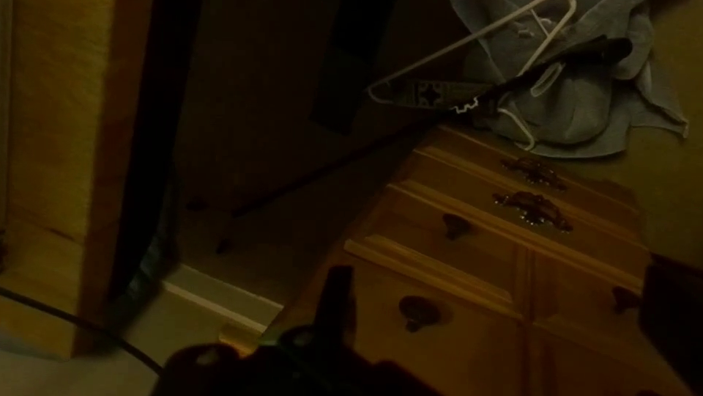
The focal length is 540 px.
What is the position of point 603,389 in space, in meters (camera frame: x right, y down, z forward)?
(0.195, 0.148, 0.395)

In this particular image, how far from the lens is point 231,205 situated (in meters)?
1.181

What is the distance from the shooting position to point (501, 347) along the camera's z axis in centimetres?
40.6

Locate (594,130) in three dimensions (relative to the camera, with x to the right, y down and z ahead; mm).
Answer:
(380, -105, 813)

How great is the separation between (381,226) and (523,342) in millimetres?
172

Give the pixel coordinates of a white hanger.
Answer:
(471, 39)

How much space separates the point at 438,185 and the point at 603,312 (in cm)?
23.8

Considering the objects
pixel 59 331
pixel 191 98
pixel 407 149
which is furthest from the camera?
pixel 191 98

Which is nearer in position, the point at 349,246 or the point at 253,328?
the point at 349,246

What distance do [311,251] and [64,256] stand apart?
82.8 centimetres

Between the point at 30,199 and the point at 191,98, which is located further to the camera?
the point at 191,98

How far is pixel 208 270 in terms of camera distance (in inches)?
50.09

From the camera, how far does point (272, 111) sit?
106.5 cm

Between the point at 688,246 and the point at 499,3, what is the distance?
0.565 m

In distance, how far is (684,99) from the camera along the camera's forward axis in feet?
2.767

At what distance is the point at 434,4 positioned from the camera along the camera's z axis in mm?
892

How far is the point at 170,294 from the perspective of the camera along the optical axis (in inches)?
49.62

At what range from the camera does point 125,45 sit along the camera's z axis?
293 mm
